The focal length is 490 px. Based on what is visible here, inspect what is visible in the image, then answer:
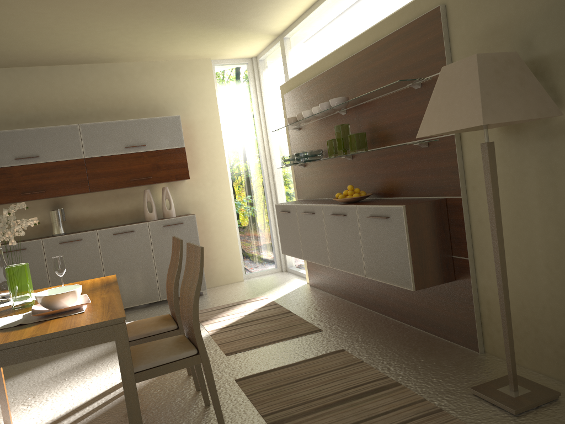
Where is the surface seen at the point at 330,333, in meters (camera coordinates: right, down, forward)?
(0.39, 1.00, 4.03)

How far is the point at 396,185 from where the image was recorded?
3.81 metres

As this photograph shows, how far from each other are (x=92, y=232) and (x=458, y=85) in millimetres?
4524

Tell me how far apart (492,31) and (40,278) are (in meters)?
5.05

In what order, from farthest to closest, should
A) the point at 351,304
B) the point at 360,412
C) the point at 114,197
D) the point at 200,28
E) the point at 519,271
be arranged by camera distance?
1. the point at 114,197
2. the point at 200,28
3. the point at 351,304
4. the point at 519,271
5. the point at 360,412

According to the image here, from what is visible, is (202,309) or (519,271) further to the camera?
(202,309)

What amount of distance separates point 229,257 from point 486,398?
4375 mm

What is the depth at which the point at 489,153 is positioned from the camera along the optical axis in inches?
98.2

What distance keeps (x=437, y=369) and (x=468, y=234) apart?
0.88 m

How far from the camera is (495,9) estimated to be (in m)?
2.72

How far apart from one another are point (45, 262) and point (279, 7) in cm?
374

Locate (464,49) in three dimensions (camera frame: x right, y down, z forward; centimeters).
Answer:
(111, -99, 299)

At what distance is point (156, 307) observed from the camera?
583 centimetres

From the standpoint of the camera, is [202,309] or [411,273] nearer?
[411,273]

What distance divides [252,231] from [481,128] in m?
4.34

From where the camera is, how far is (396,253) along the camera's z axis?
333 centimetres

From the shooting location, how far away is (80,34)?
15.9ft

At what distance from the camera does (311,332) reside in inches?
163

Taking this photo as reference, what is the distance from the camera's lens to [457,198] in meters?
3.19

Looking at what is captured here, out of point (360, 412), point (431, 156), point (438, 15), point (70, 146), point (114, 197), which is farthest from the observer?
point (114, 197)

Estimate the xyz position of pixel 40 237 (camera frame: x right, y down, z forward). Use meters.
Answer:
(-2.85, 0.30, 5.76)

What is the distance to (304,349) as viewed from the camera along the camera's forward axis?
12.3ft

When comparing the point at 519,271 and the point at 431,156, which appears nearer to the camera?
the point at 519,271
